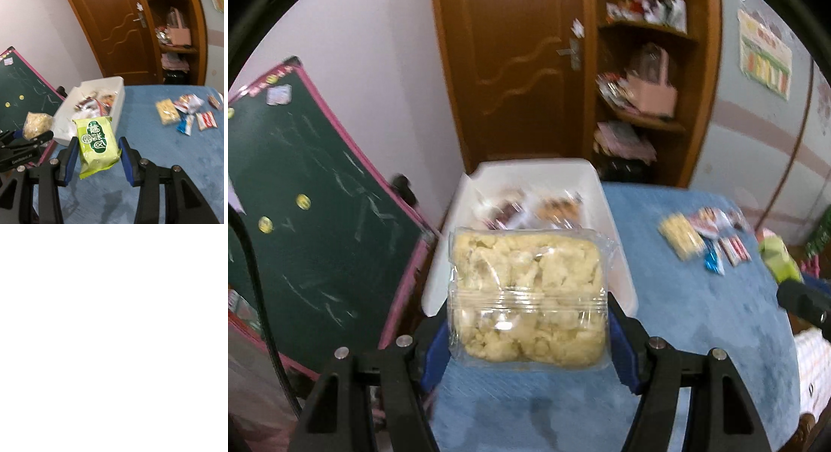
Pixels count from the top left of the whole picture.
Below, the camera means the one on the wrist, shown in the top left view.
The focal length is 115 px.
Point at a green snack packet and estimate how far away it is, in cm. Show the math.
Position in the image: (98, 140)
Edges: (79, 148), (118, 144)
Span in the image = sqrt((118 - 79)^2 + (148 - 144)^2) = 39 px
Actual span ≈ 3.6 cm
Distance from the camera = focal length * actual span / span in the image = 115 * 3.6 / 39 = 10.6 cm
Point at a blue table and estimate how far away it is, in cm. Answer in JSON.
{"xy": [182, 158], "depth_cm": 22.7}
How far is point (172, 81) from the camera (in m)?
0.929
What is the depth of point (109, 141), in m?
0.104
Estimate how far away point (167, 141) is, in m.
0.285
